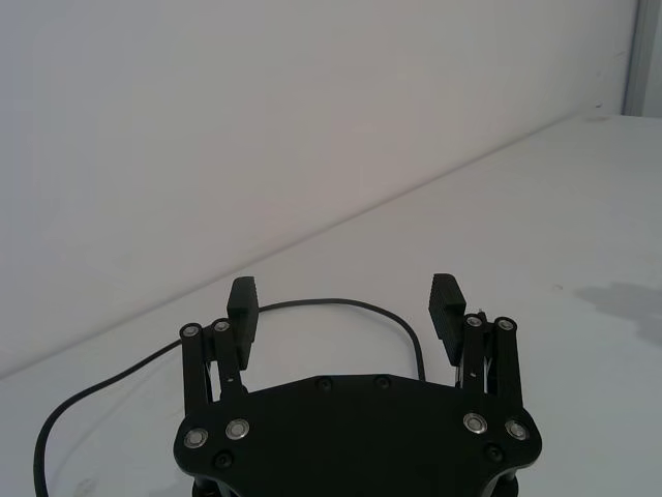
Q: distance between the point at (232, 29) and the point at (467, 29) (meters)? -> I'd say 0.348 meters.
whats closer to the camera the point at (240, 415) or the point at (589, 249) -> The point at (240, 415) is nearer the lens.
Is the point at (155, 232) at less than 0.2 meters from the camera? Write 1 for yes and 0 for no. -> 0
